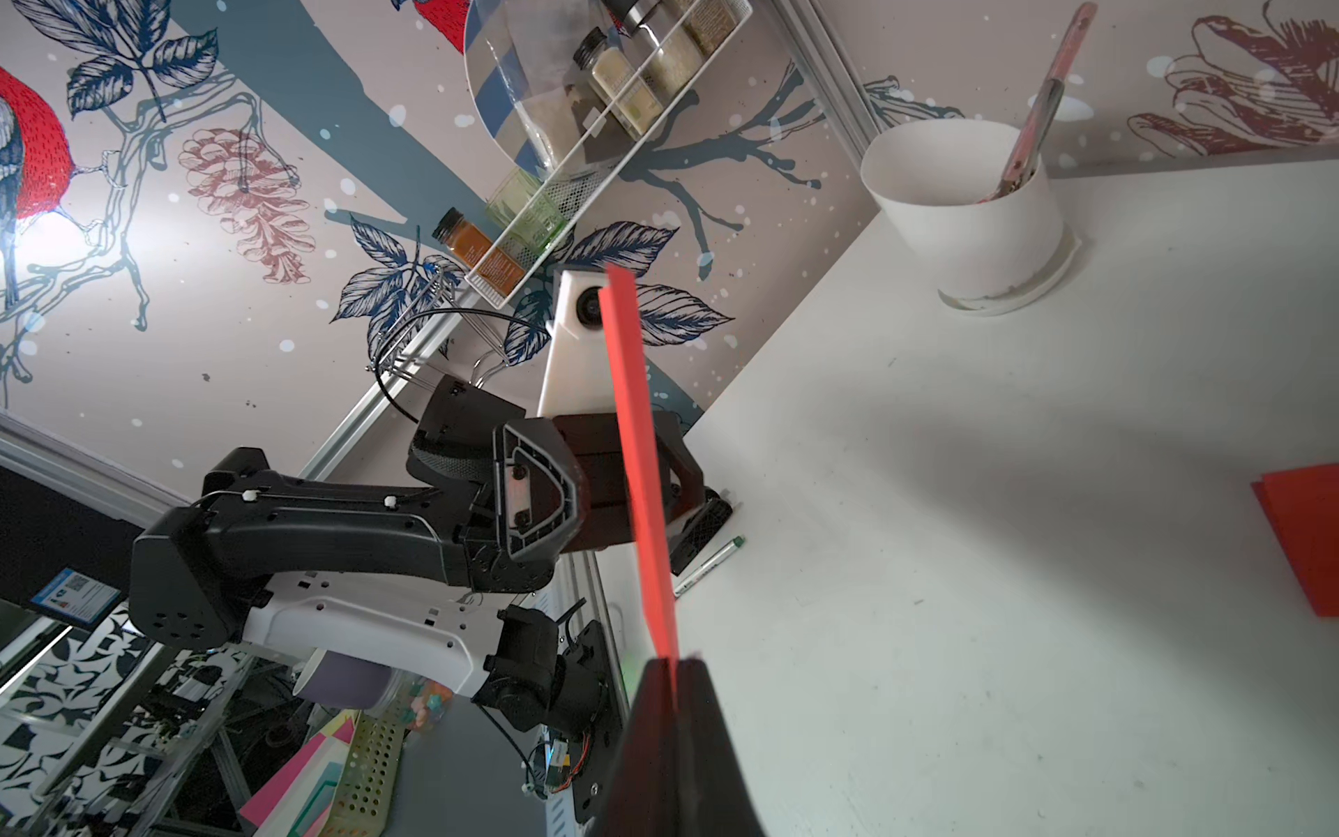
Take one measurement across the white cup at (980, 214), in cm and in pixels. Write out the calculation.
Real span ≈ 19.2 cm
Opposite edges: (916, 121), (1037, 297)
Span in pixels = √((1037 − 916)² + (297 − 121)²) = 214 px
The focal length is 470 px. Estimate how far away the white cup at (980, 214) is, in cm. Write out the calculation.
Distance = focal length × real span ÷ span in pixels = 470 × 19.2 ÷ 214 = 42.2 cm
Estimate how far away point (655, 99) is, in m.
0.55
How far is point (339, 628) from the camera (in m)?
0.37
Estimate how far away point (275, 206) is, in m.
0.58
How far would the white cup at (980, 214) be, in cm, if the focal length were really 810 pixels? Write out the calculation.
Distance = focal length × real span ÷ span in pixels = 810 × 19.2 ÷ 214 = 72.7 cm
